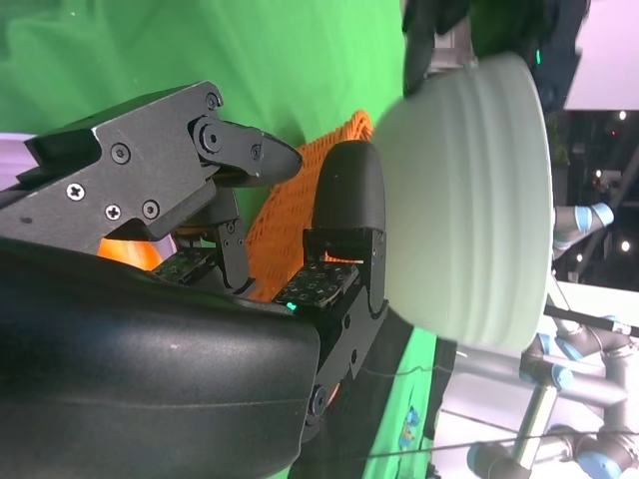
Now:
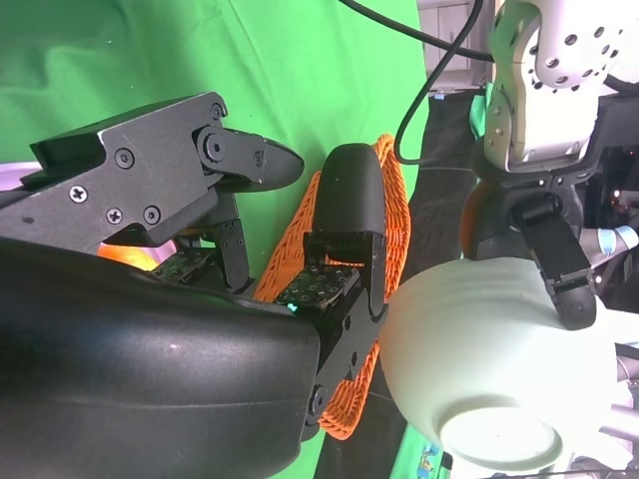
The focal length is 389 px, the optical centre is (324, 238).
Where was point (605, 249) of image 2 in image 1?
[581, 226]
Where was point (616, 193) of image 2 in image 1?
[598, 173]
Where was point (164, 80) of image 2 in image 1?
[132, 54]
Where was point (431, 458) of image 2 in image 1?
[413, 428]
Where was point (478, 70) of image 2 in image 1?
[462, 49]
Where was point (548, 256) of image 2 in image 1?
hidden
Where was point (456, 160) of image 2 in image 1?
hidden
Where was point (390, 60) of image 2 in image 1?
[369, 37]
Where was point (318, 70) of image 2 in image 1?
[293, 46]
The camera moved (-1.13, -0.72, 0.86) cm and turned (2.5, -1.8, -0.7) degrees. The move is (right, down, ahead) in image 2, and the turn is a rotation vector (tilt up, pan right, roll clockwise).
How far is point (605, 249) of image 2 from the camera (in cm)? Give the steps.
Same point in image 1: (581, 226)
Lens distortion: small
Corrected for the turn = (581, 226) rotated by (-2.5, 1.8, 0.7) degrees = (599, 246)
Disparity in x = 599 − 605 = -6 px, too small to triangulate
Estimated depth ≈ 114.0 cm
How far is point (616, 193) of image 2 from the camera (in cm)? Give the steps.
Same point in image 1: (598, 173)
Lens distortion: small
Corrected for the turn = (598, 173) rotated by (-2.5, 1.8, 0.7) degrees = (616, 193)
Disparity in x = 616 − 616 = 0 px, too small to triangulate
Estimated depth ≈ 493.9 cm
